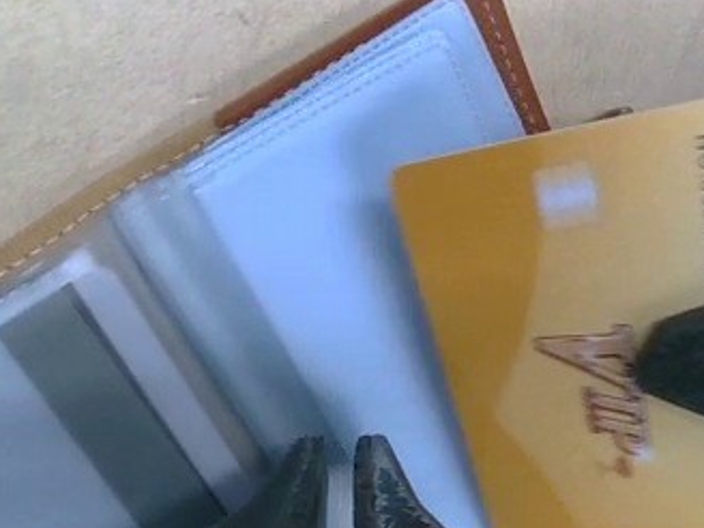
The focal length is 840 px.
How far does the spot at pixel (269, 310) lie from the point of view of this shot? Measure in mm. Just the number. 140
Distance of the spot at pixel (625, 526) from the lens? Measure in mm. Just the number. 149
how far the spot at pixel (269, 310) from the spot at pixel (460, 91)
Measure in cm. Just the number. 5.1
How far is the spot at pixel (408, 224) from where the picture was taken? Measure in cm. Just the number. 13.6
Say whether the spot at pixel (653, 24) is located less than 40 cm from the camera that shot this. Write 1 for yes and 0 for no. 1
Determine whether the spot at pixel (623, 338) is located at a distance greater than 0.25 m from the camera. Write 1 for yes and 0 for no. 0
